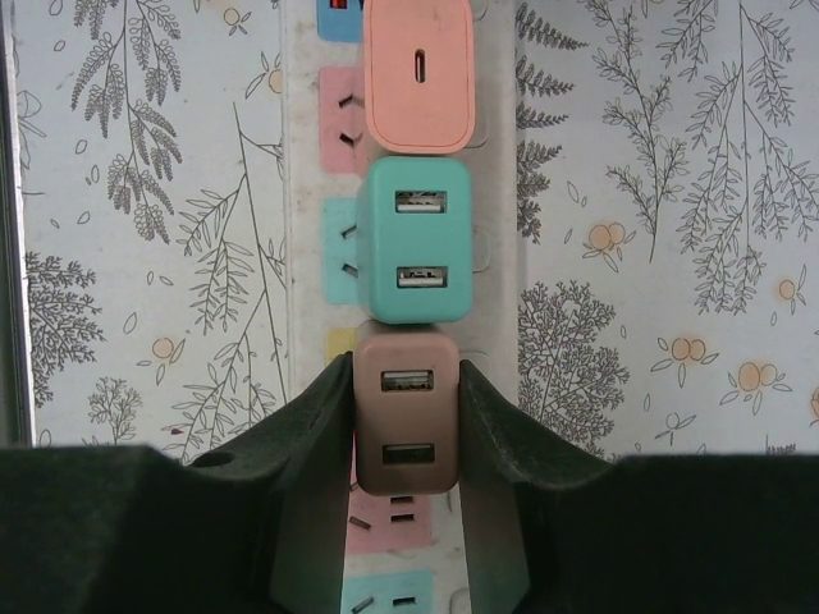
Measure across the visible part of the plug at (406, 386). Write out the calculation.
True size ≈ 4.1 cm
Endpoints: (406, 328), (406, 494)
Size in pixels = 494 − 328 = 166 px
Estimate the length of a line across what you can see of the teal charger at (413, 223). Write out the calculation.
True size ≈ 4.0 cm
Endpoints: (413, 156), (413, 322)
Size in pixels = 322 − 156 = 166 px
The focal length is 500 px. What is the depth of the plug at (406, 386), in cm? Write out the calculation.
Depth = focal length × true size ÷ size in pixels = 500 × 4.1 ÷ 166 = 12.3 cm
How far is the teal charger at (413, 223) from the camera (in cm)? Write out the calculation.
Depth = focal length × true size ÷ size in pixels = 500 × 4.0 ÷ 166 = 12.0 cm
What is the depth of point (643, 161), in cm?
21.1
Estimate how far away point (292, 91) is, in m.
0.158
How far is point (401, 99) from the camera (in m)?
0.121
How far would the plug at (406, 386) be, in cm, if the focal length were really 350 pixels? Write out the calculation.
Depth = focal length × true size ÷ size in pixels = 350 × 4.1 ÷ 166 = 8.6 cm
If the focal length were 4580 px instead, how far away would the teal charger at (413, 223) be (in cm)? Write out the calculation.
Depth = focal length × true size ÷ size in pixels = 4580 × 4.0 ÷ 166 = 110.4 cm
